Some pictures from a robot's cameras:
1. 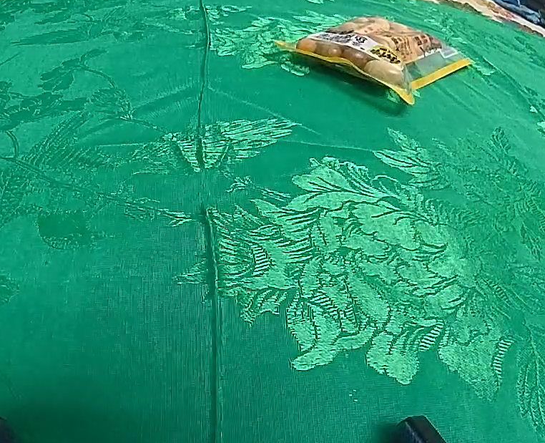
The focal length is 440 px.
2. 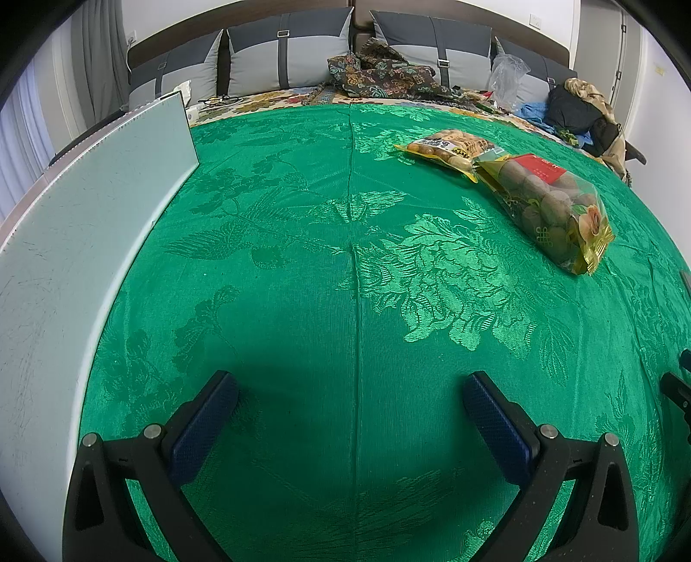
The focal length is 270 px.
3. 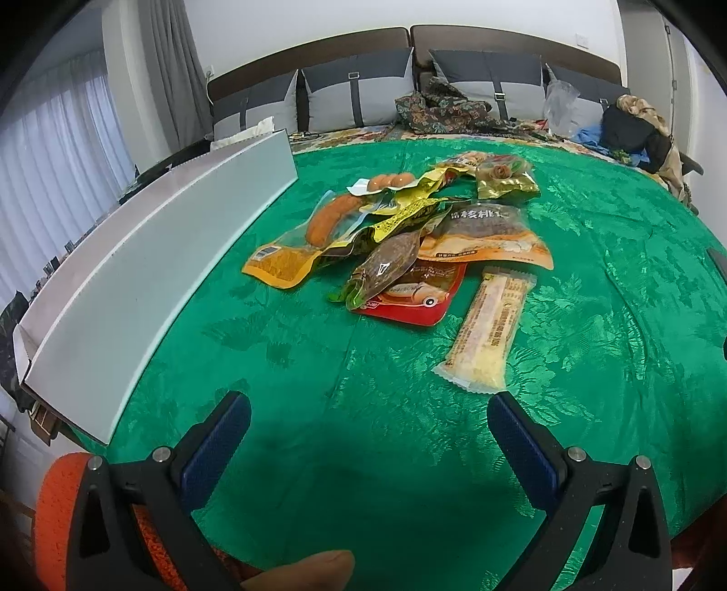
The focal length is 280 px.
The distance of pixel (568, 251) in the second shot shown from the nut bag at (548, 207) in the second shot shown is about 3.5 centimetres.
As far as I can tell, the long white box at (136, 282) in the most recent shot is 18.4 centimetres from the camera.
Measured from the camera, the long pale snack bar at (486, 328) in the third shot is 15.8 centimetres away.
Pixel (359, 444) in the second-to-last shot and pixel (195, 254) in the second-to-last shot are 15.4 centimetres apart.
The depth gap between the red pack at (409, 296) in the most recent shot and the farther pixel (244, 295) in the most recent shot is 5.2 centimetres.
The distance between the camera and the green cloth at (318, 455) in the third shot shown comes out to 13.3 centimetres.
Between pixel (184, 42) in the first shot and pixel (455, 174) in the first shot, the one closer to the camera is pixel (455, 174) in the first shot.
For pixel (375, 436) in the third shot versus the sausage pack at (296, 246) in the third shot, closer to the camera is pixel (375, 436) in the third shot.
